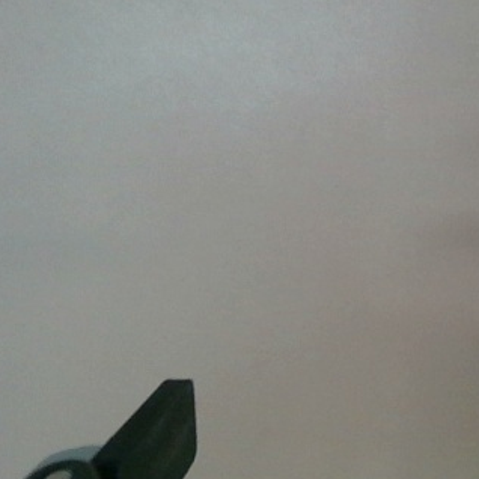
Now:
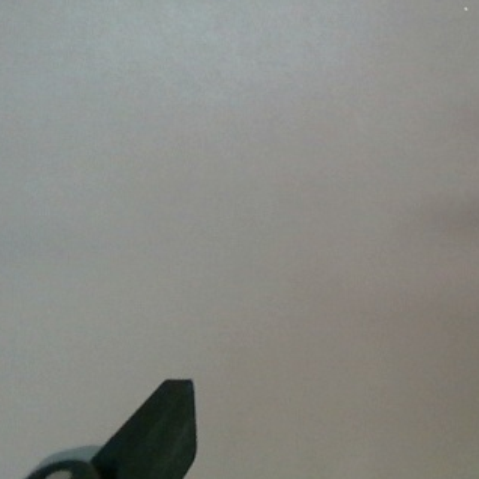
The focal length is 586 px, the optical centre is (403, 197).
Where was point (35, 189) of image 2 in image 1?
[74, 190]
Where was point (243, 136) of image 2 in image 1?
[274, 141]
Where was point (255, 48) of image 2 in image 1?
[287, 57]
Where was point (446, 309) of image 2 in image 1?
[469, 314]
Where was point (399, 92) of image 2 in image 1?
[426, 100]
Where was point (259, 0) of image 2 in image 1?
[293, 11]
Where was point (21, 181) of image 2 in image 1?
[61, 183]
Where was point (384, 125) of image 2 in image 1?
[411, 133]
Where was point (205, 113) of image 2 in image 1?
[238, 119]
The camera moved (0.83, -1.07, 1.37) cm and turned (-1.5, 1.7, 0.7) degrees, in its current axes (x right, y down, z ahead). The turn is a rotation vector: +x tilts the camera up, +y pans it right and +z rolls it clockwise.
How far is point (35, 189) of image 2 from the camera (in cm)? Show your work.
In image 1: (74, 190)
Lens distortion: too large to triangulate
Depth ≈ 60.2 cm
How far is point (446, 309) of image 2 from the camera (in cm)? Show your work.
In image 1: (469, 314)
Lens distortion: small
Without the rotation = (469, 314) rotated by (1.5, -1.7, -0.7) degrees = (452, 297)
Parallax in y = 297 - 309 = -12 px
Pixels from centre = 297 - 197 = 100 px
Depth = (focal length × move down - pixels from centre × move ahead) / parallax = (586 × (-1.07) - 100 × 1.37) / (-12) = (-627.02 - 137) / (-12) = -764.02 / (-12) = 63.7 cm
